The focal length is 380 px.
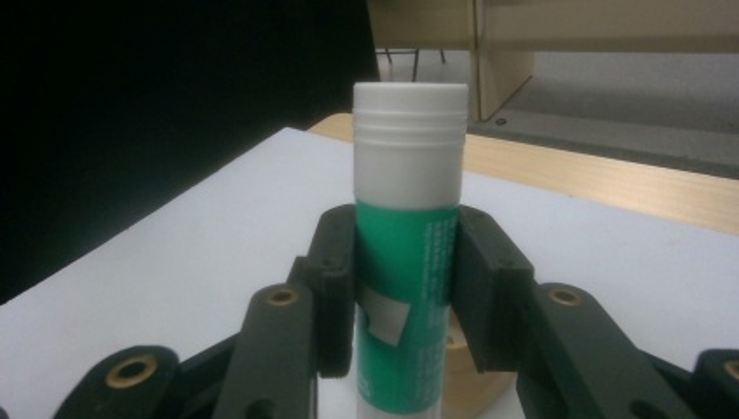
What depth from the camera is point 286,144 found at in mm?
516

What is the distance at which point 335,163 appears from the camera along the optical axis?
1.470ft

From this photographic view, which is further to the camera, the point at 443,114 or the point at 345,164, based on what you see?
the point at 345,164

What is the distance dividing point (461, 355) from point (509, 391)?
74mm

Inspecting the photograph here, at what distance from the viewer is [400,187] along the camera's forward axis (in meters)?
0.08

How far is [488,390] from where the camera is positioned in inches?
7.40

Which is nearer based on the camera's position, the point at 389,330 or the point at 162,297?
the point at 389,330

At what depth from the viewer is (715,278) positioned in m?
0.24

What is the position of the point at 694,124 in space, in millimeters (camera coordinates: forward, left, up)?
(1462, -1266, 329)

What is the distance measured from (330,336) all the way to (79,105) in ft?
3.07

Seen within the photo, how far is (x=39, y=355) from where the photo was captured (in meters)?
0.31

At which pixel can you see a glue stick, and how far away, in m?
(405, 262), 0.080 m

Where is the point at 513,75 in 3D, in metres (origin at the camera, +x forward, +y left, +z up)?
(1.864, -0.712, 0.659)

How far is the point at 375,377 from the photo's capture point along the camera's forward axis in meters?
0.09

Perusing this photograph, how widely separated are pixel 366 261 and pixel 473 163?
0.36 m

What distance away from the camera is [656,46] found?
1272mm

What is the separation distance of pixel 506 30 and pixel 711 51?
0.66 metres

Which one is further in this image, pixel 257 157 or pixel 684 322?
pixel 257 157
